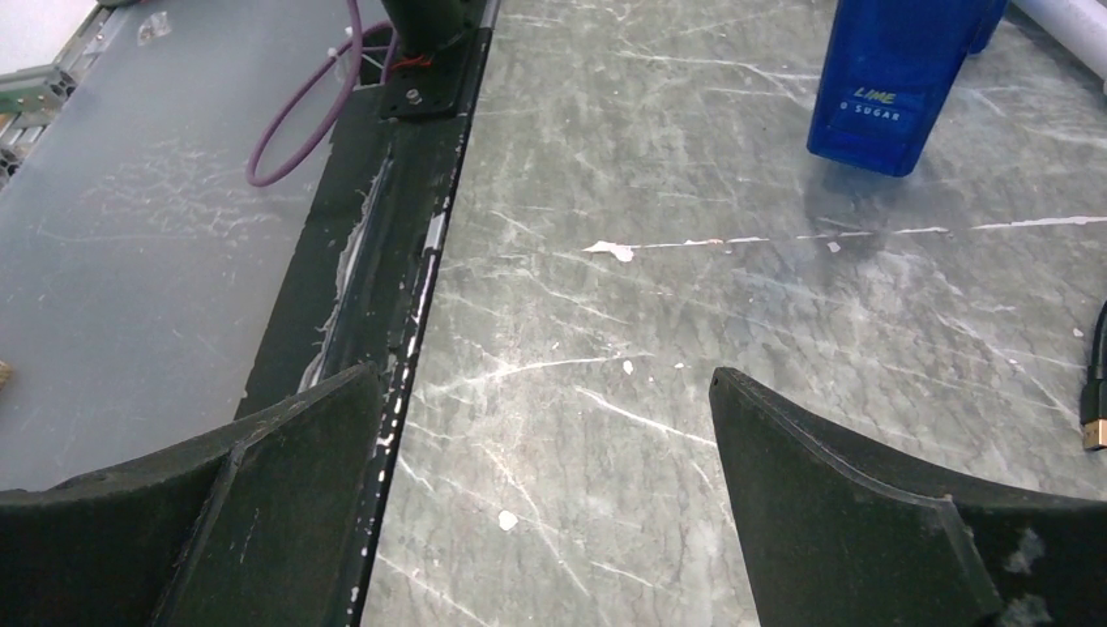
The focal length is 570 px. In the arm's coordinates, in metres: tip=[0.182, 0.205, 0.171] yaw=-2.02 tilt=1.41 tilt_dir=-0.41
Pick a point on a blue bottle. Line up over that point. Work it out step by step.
Blue bottle: at (901, 39)
Spot straight below the gripper: (621, 509)
Gap right in the image ≈ 0.156 m
Gap up in the image ≈ 0.186 m
Image right, in the arm's axes = (cos(yaw), sin(yaw)) = (cos(-2.02), sin(-2.02)) = (-0.434, -0.901)
Image up, in the arm's axes = (-sin(yaw), cos(yaw)) = (0.901, -0.434)
Move = gap right × image right + gap up × image up = 0.156 × (-0.434, -0.901) + 0.186 × (0.901, -0.434) = (0.100, -0.221) m
Target = tip + move = (0.182, 0.205) + (0.100, -0.221) = (0.282, -0.016) m
Distance to move = √(0.100² + (-0.221)²) = 0.243 m
Lined up to begin with (within 0.02 m)? 0.243 ≥ 0.02, so no
